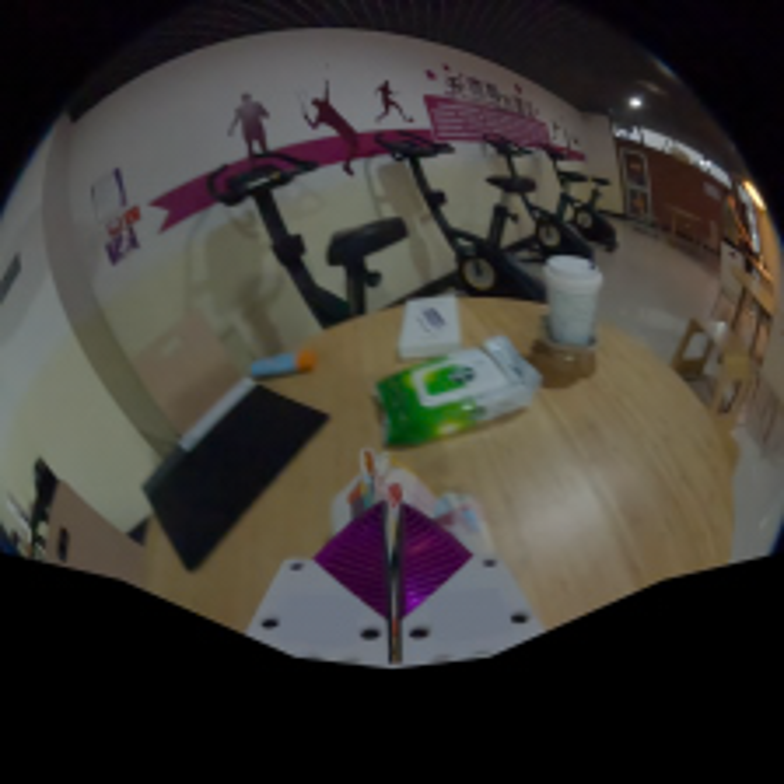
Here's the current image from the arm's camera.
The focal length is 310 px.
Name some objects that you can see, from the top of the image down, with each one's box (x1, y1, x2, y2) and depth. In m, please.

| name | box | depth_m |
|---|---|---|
| black exercise bike | [374, 130, 546, 301] | 1.829 |
| black exercise bike | [483, 133, 595, 259] | 2.462 |
| black exercise bike | [539, 147, 620, 252] | 3.056 |
| black exercise bike | [206, 150, 410, 329] | 0.858 |
| white paper cup | [542, 256, 602, 346] | 0.348 |
| white box | [399, 298, 462, 360] | 0.550 |
| green wet wipes package | [374, 336, 542, 444] | 0.387 |
| blue and orange tube | [248, 350, 315, 382] | 0.578 |
| black folder | [144, 385, 329, 570] | 0.381 |

